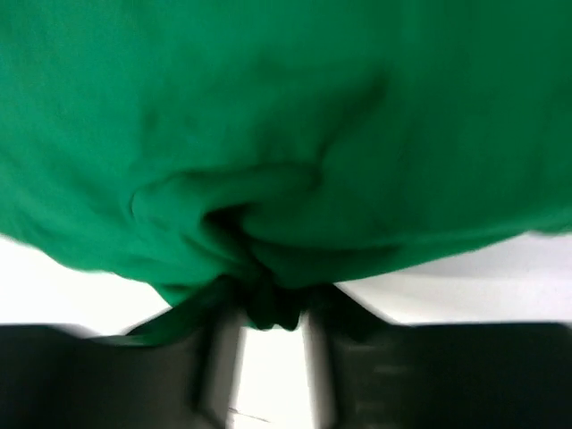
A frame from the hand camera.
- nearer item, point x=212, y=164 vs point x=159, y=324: Point x=159, y=324.
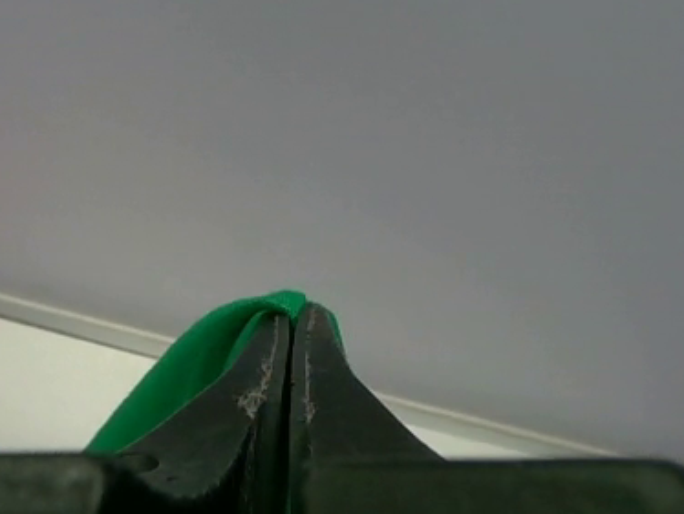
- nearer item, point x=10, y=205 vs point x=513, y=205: Point x=513, y=205.
